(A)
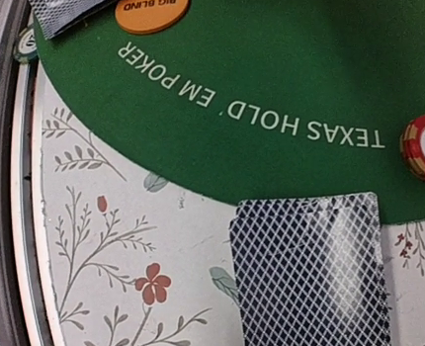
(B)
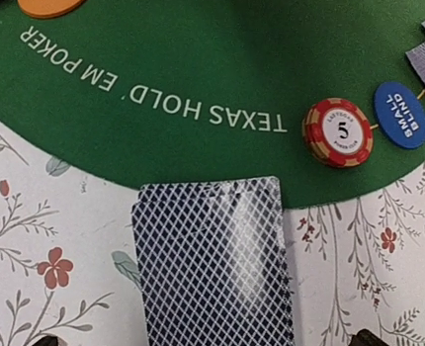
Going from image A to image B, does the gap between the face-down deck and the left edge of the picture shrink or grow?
Shrink.
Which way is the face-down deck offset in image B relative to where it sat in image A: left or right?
Left.
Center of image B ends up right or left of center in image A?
Right.
